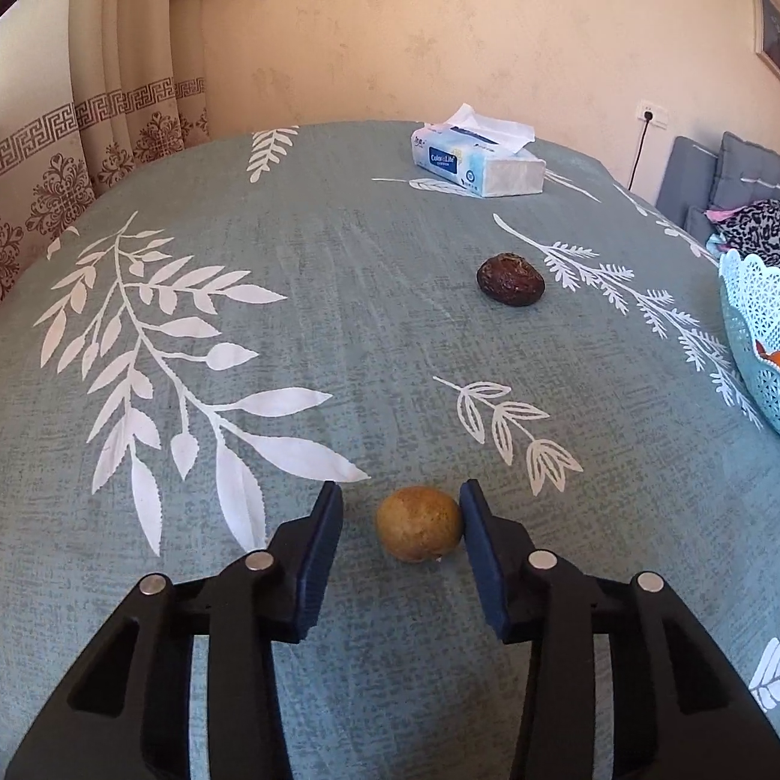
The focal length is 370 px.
[request] What width must the gripper clear to close on the small round yellow-brown fruit located at (419,524) (metres)?
[reply] It measures about 0.027 m.
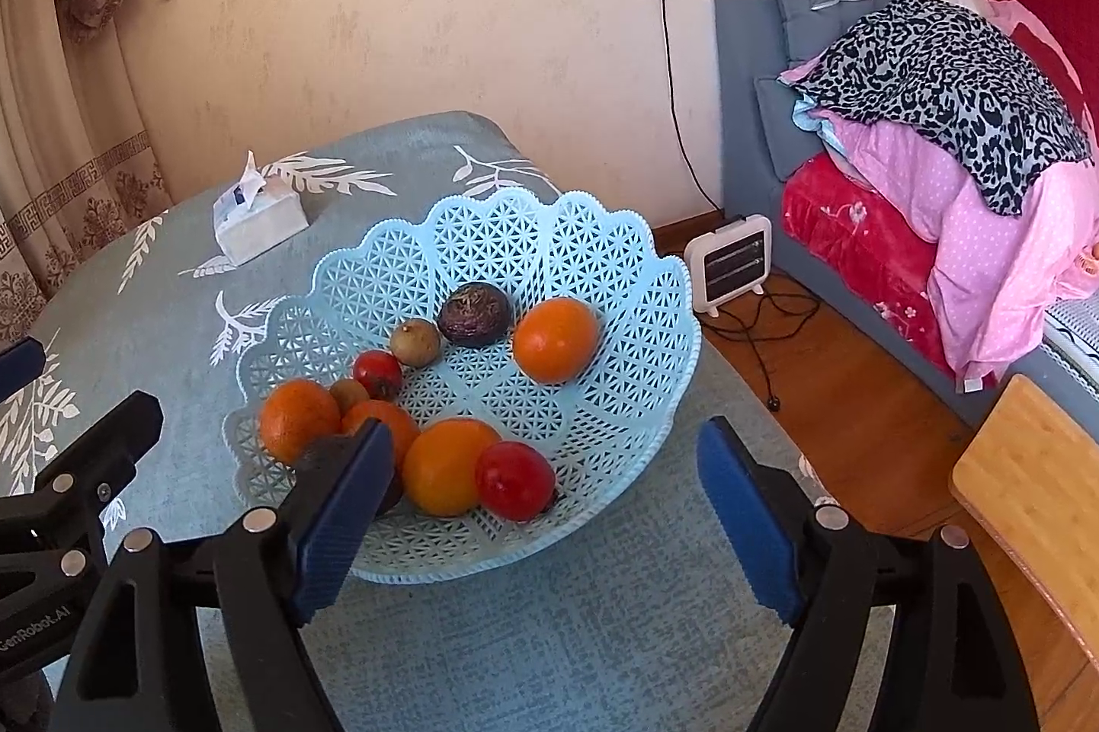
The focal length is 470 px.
[request] What width must the gripper clear to close on the dark purple fruit located at (476,316) (metres)?
[reply] It measures about 0.038 m.
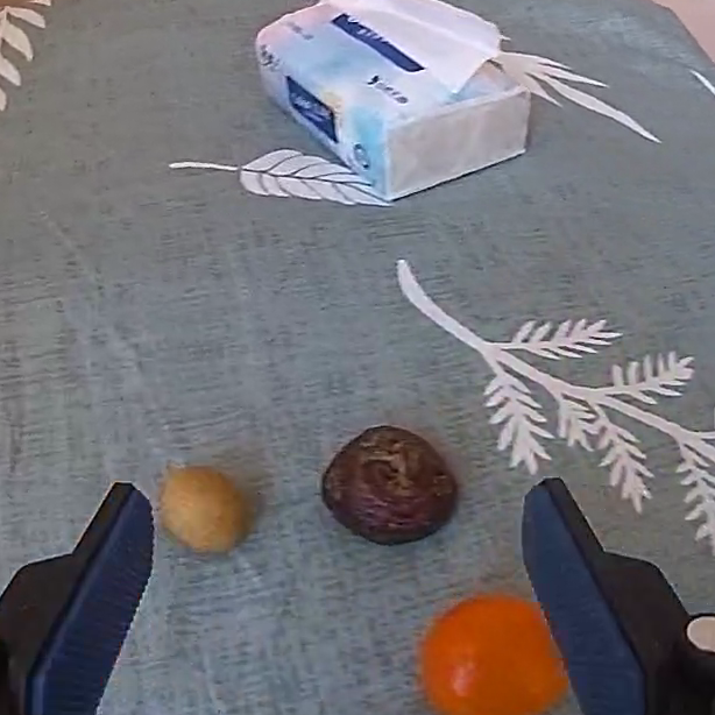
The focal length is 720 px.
[request] What width must the gripper clear to close on the dark fruit located at (387,483) (metres)?
[reply] It measures about 0.038 m.
